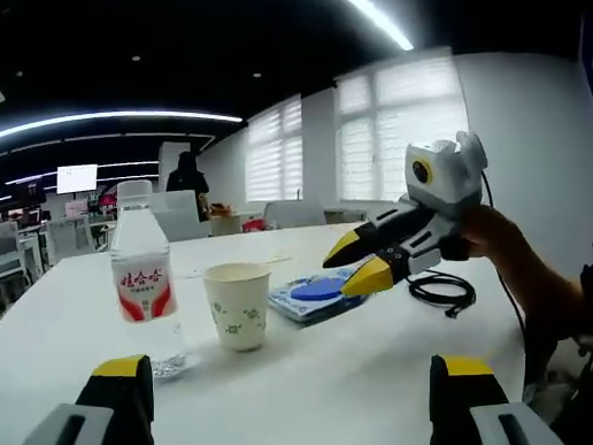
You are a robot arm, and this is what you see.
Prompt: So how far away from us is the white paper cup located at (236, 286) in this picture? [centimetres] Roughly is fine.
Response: Roughly 21 centimetres from the viewpoint.

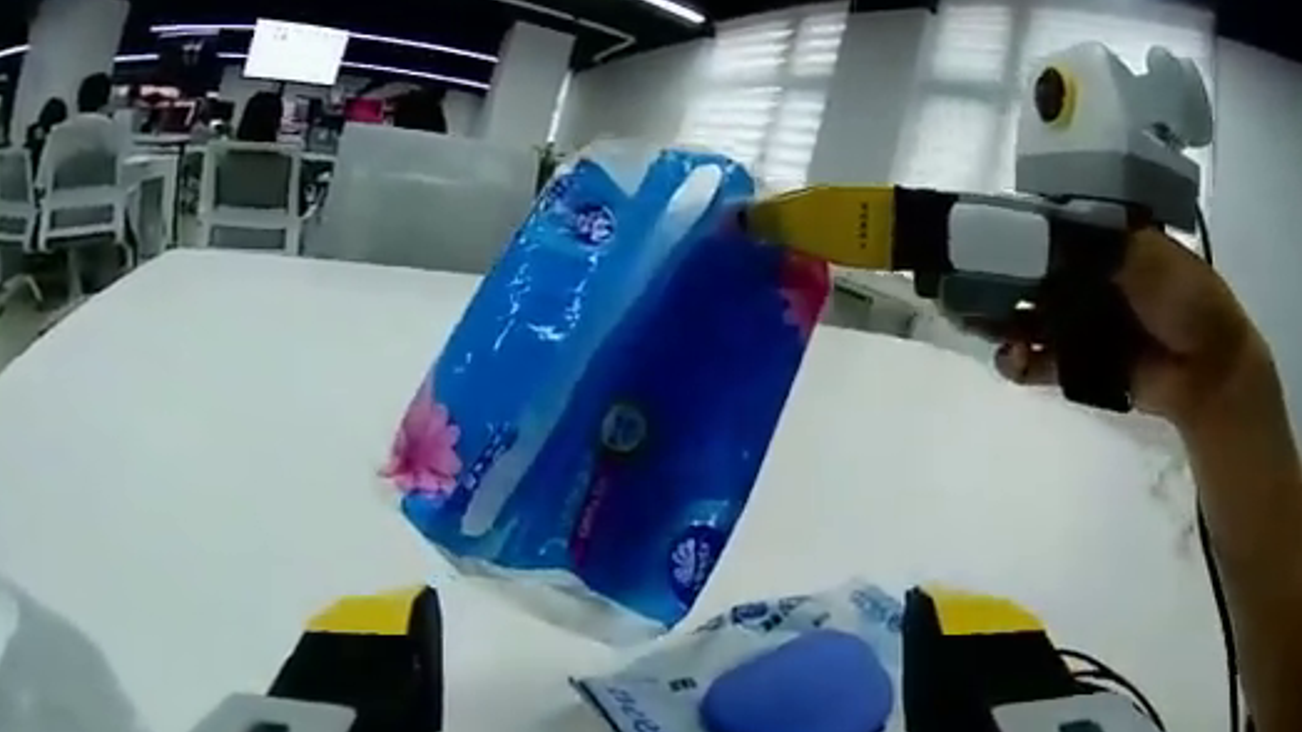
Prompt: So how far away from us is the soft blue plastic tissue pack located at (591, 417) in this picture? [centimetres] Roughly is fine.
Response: Roughly 13 centimetres from the viewpoint.

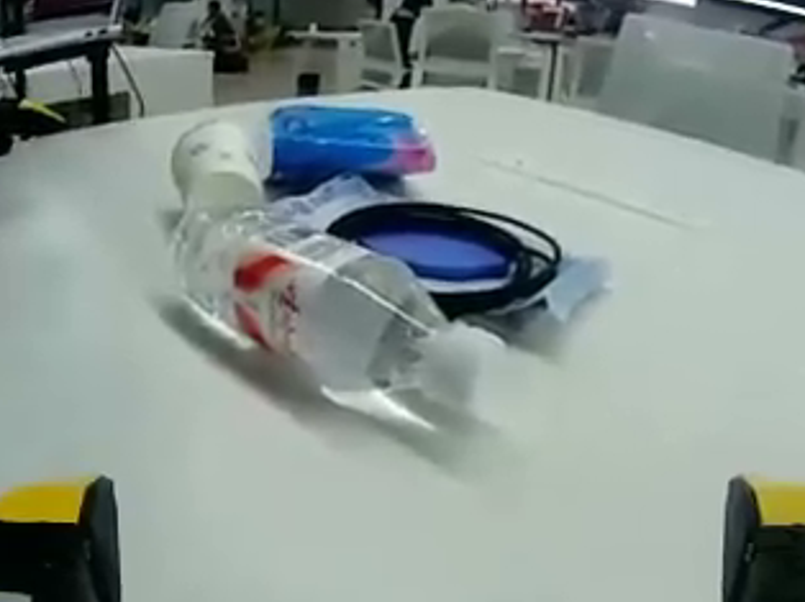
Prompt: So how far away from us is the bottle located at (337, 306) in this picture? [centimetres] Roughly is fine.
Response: Roughly 21 centimetres from the viewpoint.

